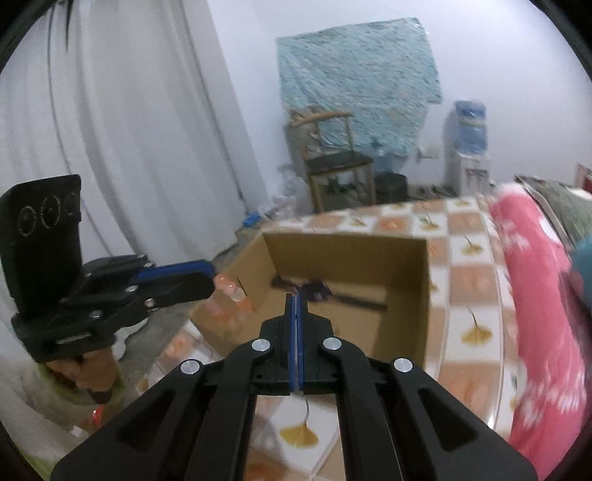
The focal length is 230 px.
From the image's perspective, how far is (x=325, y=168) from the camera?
127.0cm

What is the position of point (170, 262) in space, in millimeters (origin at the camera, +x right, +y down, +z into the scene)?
(-774, 113, 1276)

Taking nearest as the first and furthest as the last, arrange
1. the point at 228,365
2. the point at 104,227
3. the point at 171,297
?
the point at 228,365 < the point at 171,297 < the point at 104,227

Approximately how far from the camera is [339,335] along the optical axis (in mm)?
325

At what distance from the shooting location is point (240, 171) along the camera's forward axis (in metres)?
1.743

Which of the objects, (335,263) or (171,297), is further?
(335,263)

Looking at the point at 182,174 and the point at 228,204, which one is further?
the point at 228,204

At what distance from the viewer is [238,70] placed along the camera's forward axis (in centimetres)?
127.4

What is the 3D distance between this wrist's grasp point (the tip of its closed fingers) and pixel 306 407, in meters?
0.211

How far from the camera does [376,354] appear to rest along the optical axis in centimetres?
28.0

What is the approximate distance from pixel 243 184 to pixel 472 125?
1.828m

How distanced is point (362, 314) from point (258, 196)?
1.609 metres

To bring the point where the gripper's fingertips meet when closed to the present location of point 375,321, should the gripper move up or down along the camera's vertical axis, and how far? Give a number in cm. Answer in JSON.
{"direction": "down", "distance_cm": 8.4}

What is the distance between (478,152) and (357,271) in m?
1.532

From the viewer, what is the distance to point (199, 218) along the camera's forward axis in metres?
1.451

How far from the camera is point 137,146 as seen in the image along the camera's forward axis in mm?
994

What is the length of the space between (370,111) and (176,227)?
1.659 metres

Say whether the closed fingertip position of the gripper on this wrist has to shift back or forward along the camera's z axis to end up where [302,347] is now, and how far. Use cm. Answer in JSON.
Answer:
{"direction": "back", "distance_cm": 4.8}

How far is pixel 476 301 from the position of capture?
26.6 cm

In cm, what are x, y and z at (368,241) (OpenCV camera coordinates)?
(11.7, -0.5, 34.1)

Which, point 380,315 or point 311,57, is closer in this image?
point 380,315

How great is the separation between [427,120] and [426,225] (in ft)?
4.665

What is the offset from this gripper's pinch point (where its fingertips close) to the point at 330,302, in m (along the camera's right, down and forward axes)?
(0.064, 0.064, 0.257)

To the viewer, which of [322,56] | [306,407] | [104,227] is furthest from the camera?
[322,56]

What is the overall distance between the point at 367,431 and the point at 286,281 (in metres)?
0.414

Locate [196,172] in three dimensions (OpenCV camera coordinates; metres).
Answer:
(-0.659, -0.492, 1.389)

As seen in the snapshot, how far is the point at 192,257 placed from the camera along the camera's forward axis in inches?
56.18
